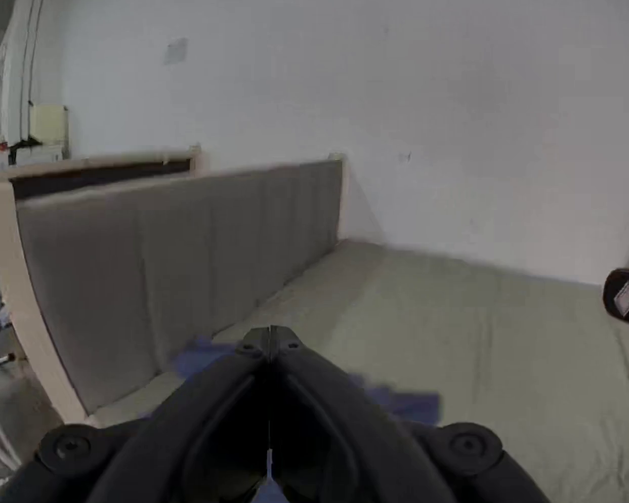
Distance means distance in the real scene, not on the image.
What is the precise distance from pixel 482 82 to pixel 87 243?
1.298 metres

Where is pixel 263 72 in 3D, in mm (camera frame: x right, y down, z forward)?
(-226, -867, 1195)

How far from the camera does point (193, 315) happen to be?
1.691 feet

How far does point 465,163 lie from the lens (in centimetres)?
102.4

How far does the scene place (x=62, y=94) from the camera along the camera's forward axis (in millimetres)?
1988

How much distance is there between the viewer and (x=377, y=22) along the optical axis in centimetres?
93.8

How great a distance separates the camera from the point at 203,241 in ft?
1.626

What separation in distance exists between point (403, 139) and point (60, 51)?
385.3 centimetres

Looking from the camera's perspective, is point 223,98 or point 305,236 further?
point 223,98

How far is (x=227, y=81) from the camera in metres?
1.277

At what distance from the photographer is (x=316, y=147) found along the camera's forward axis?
4.048ft

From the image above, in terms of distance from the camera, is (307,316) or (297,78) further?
(297,78)

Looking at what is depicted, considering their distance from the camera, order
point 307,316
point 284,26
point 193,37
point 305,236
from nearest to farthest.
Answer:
point 307,316, point 305,236, point 284,26, point 193,37

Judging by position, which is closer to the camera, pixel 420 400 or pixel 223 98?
pixel 420 400

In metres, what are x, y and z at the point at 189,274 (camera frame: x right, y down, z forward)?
(-0.221, 0.046, 0.481)

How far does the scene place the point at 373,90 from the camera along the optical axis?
106.0 cm

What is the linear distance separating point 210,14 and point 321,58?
0.775 m

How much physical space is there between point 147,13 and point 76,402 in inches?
90.05

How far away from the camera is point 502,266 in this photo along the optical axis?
1079 mm

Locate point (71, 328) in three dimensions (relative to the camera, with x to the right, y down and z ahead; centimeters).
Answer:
(-32.0, 11.9, 28.8)

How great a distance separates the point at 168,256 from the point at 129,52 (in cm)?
210.7

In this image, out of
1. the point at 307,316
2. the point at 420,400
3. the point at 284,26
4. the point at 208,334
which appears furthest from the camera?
the point at 284,26

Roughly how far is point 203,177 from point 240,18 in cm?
126.2
